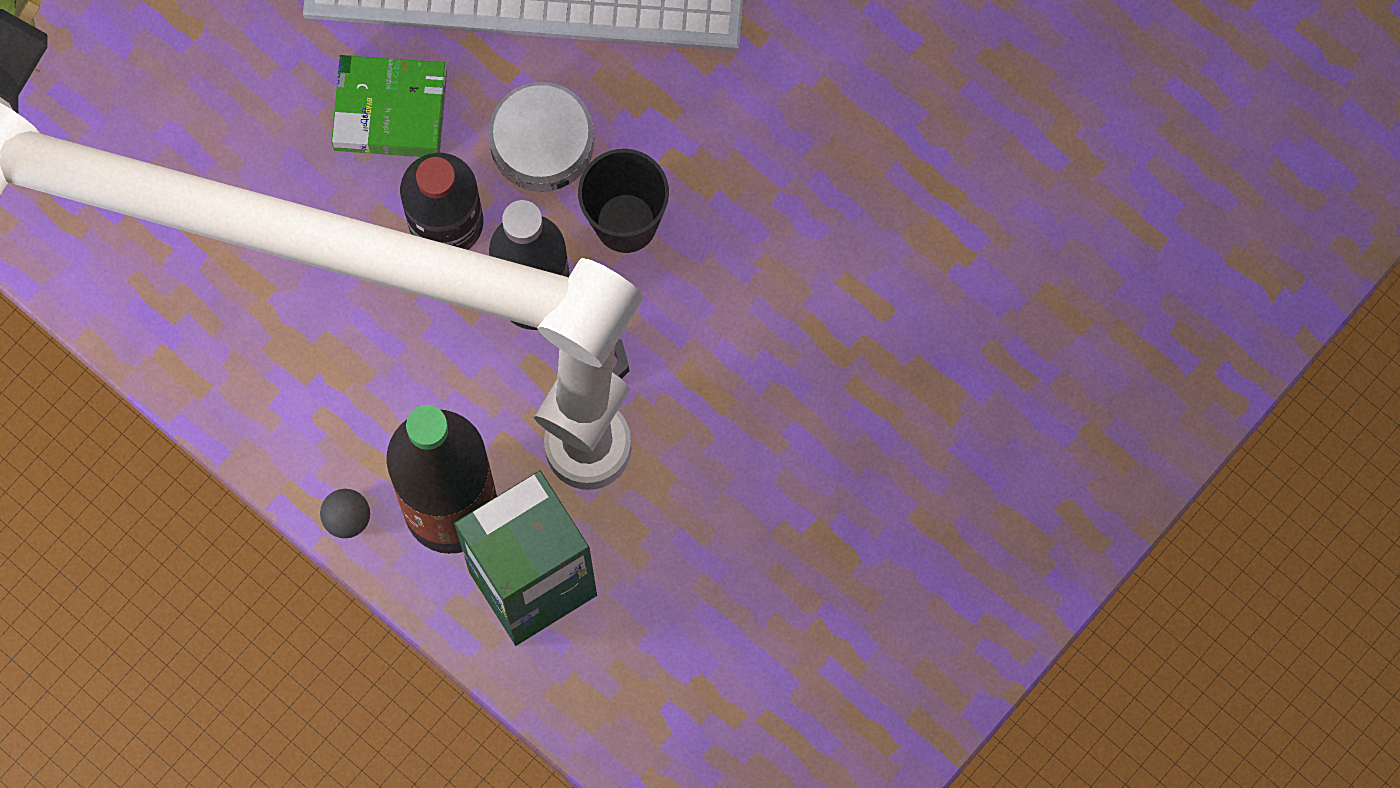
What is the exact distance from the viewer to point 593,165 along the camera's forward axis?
3654 mm

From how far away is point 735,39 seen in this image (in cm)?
375.6

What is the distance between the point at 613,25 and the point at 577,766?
1.996 ft

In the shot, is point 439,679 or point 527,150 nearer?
point 527,150

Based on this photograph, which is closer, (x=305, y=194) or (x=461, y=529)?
(x=461, y=529)

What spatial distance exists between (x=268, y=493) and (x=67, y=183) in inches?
19.30

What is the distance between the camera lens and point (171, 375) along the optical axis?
371.0cm

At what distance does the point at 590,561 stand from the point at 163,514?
0.926 metres

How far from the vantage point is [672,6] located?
3760mm

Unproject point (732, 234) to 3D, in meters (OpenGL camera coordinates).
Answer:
(0.026, 0.129, -3.734)

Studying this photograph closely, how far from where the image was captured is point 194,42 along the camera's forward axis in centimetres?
377.4

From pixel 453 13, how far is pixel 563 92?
11.9 cm

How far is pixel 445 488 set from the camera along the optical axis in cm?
347.7

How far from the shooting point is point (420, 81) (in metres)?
3.736

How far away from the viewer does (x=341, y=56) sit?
374.1cm

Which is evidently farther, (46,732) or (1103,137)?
(46,732)

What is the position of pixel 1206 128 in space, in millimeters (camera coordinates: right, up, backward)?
(413, 216, -3751)
